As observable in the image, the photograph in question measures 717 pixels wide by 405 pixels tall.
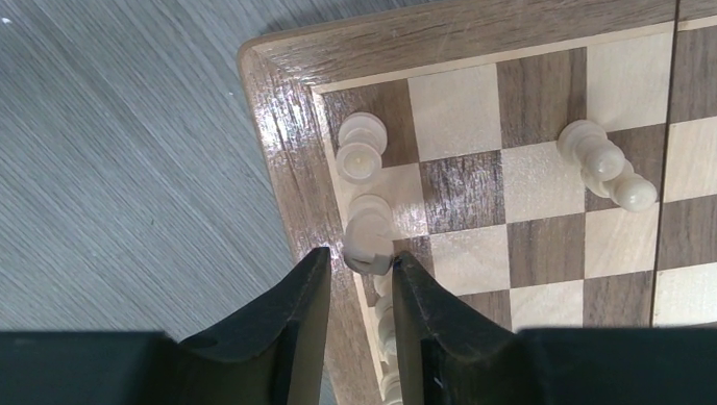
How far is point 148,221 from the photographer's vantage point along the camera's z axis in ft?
0.686

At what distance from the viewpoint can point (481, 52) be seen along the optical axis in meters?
0.148

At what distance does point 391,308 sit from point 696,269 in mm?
125

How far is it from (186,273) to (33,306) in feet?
0.280

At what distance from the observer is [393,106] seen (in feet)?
0.515

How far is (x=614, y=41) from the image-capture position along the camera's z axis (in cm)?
14.4

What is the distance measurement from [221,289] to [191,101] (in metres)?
0.092

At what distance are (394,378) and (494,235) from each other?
8.3 cm

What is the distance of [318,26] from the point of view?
152 mm

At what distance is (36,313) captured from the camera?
0.234 metres

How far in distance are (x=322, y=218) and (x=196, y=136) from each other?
0.215ft

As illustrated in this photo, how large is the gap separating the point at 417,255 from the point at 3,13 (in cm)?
18.6

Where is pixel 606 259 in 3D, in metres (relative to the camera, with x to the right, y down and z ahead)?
(0.099, 0.023, 0.178)

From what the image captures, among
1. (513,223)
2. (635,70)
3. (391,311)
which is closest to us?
(635,70)

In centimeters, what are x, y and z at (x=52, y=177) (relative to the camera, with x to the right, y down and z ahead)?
(-13.6, -1.1, 20.2)

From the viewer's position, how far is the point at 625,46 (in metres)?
0.145

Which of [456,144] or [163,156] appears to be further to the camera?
[163,156]

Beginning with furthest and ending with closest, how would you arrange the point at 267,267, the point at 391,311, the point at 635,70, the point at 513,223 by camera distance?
the point at 267,267, the point at 391,311, the point at 513,223, the point at 635,70

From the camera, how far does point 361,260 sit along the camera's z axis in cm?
14.2

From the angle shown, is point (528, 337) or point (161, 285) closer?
point (528, 337)

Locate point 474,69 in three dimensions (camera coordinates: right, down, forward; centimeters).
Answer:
(3.9, -4.5, 15.0)

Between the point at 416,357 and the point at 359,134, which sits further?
the point at 359,134

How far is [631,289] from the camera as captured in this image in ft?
0.601
